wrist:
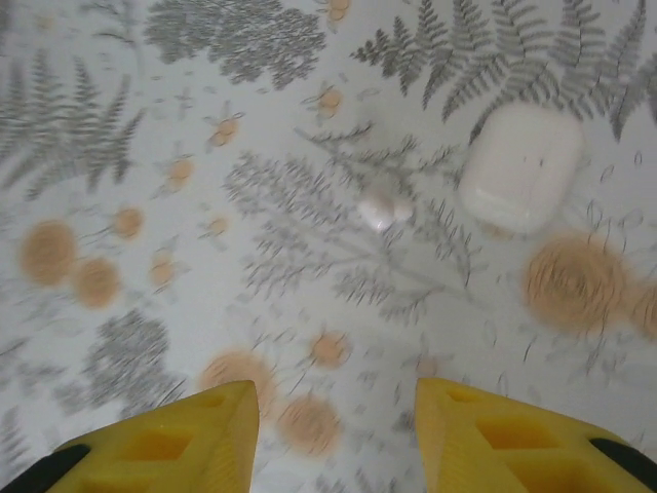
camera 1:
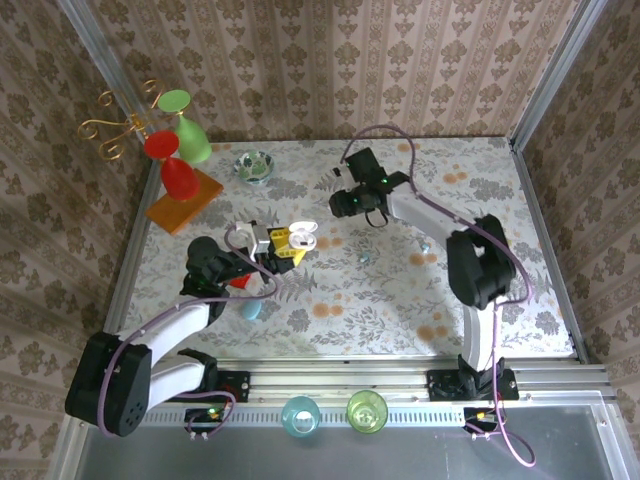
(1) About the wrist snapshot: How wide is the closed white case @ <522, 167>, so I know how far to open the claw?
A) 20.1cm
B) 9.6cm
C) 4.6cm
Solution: C) 4.6cm
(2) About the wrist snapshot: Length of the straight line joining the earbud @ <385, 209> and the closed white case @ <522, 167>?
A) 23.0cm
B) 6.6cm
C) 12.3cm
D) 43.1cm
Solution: B) 6.6cm
